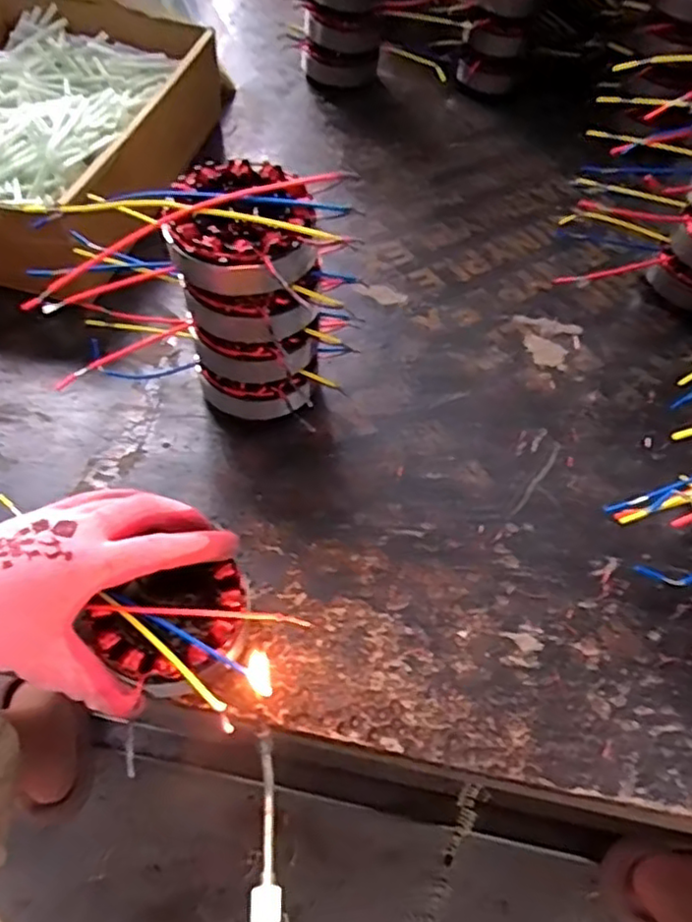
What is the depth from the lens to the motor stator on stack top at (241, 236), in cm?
37.2
